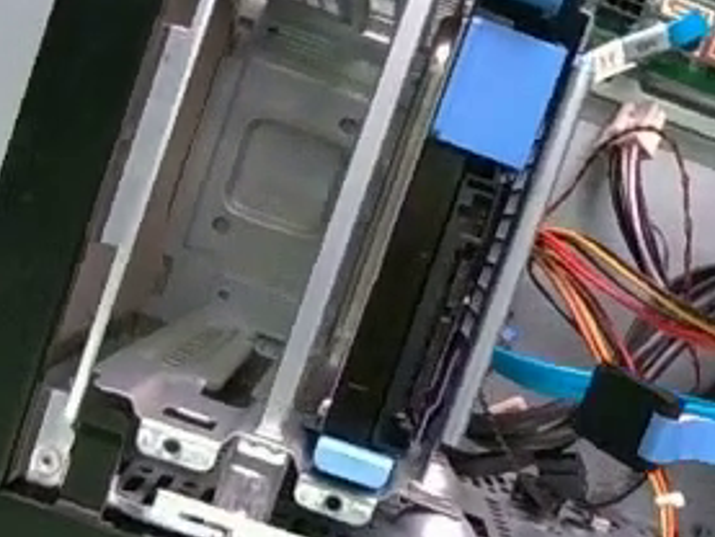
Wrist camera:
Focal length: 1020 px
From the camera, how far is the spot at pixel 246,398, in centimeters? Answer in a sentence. Seen from the camera, the spot at pixel 246,398 lies at a depth of 27.6 cm.
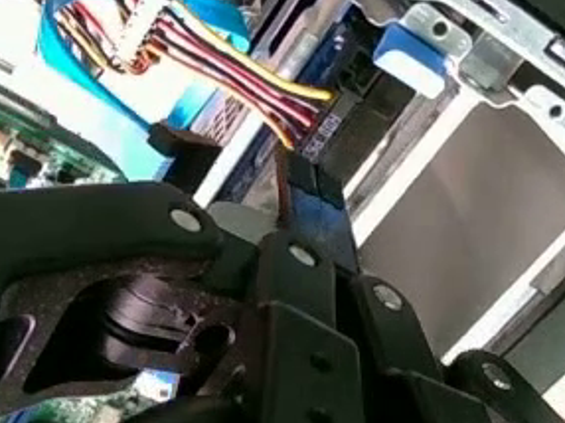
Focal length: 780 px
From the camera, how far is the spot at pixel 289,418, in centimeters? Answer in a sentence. Seen from the camera, the spot at pixel 289,418 lies at a depth of 8.1 cm.
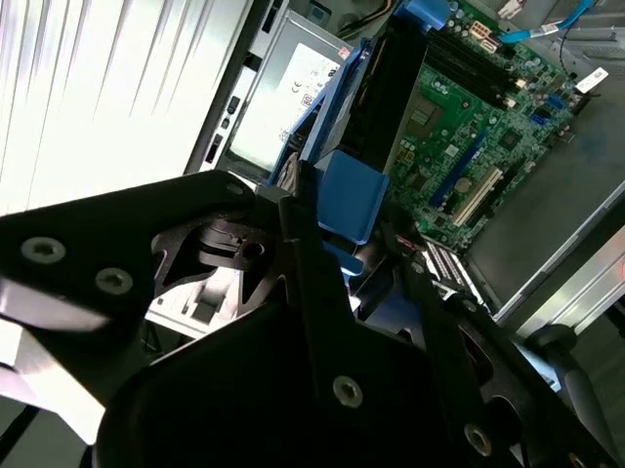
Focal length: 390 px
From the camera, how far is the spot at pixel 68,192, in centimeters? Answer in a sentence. Seen from the camera, the spot at pixel 68,192 lies at a depth of 52.7 cm.
